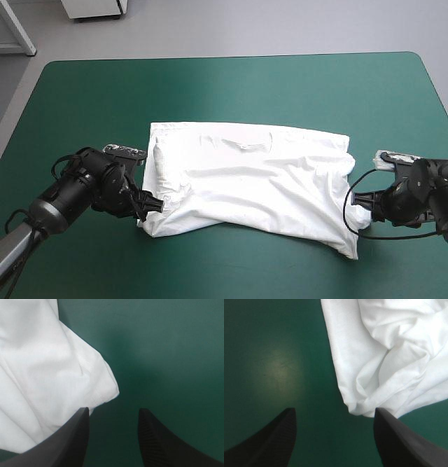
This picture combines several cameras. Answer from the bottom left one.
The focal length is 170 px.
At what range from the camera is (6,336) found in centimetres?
15.0

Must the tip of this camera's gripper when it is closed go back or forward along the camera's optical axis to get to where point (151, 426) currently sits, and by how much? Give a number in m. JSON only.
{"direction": "back", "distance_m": 0.030}

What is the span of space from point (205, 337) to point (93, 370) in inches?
4.57

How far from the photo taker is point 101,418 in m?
0.19

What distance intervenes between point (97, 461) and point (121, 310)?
16.8 centimetres

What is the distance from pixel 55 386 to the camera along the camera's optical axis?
16.5cm

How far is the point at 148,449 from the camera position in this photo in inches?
3.70

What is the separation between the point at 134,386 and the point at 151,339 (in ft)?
0.17

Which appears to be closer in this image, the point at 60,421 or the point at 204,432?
the point at 60,421

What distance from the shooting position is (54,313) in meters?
0.16

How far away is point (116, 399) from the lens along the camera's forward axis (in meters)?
0.19

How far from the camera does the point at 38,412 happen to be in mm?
157

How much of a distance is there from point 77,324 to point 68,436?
0.399ft

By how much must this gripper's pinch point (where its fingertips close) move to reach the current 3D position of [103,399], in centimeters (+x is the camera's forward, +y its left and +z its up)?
(4.9, 1.0, 0.8)

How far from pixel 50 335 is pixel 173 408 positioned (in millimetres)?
146

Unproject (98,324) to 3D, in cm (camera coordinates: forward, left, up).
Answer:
(17.3, 1.3, 5.0)

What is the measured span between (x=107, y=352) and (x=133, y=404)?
6.3 cm

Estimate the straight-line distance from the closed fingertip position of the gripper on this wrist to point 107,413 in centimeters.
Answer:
6.8

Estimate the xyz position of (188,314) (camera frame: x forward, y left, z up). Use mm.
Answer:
(169, -74, 59)

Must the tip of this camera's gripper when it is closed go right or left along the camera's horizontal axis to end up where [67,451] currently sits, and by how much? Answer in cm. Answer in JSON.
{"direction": "left", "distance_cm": 1.9}

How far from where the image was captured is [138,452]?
0.20 meters

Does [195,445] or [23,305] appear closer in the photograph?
[23,305]

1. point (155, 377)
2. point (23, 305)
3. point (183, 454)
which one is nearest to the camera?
point (183, 454)

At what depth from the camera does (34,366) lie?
0.518 ft

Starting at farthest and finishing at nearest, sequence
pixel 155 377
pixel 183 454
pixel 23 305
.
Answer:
pixel 155 377, pixel 23 305, pixel 183 454

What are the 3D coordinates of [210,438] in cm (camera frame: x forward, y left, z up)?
(19.3, -10.9, -7.0)
